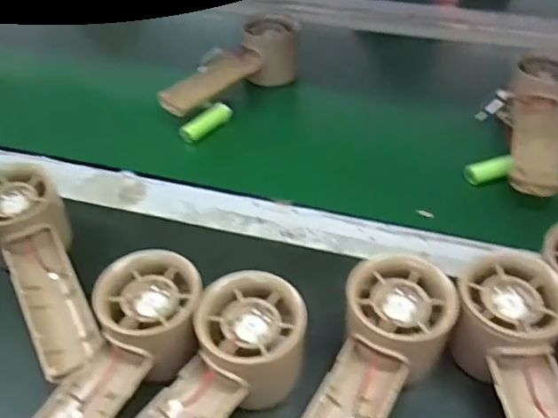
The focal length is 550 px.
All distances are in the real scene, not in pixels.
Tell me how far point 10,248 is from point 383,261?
23.9cm

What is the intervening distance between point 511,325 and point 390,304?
0.206 feet

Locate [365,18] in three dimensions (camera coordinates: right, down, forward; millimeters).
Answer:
(99, -219, 635)

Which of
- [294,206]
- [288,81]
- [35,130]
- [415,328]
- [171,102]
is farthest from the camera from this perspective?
[35,130]

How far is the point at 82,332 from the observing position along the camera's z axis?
1.071 feet

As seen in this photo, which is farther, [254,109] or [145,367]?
[254,109]

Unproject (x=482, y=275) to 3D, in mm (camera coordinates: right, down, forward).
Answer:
(115, 38, 315)

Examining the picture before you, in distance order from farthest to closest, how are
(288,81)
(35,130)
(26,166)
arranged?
(35,130) → (288,81) → (26,166)

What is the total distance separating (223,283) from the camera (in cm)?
29.7

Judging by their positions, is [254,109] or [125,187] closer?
[125,187]

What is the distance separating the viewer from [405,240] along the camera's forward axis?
1.312 feet

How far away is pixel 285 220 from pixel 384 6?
0.383 metres

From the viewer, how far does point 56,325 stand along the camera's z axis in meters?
0.339

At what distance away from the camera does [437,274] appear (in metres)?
0.307

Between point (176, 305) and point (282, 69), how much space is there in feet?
1.016

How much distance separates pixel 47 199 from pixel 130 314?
0.117m

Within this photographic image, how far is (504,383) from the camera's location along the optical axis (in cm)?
28.6

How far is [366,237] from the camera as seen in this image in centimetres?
40.3

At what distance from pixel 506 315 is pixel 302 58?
40.3 centimetres

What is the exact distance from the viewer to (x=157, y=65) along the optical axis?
1187 mm

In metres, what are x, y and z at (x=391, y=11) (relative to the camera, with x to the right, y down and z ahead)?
(0.136, -0.239, 0.667)

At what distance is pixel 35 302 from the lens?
1.123ft

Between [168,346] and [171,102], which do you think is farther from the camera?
[171,102]
